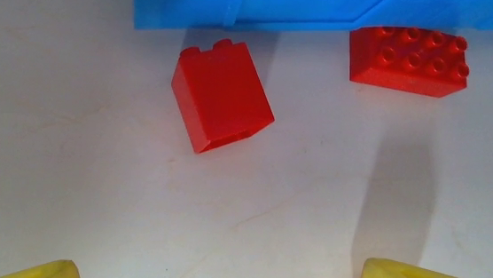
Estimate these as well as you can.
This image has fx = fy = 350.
Q1. Compared to 2 cm, is the red lego at (411, 59) wider?
A1. Yes

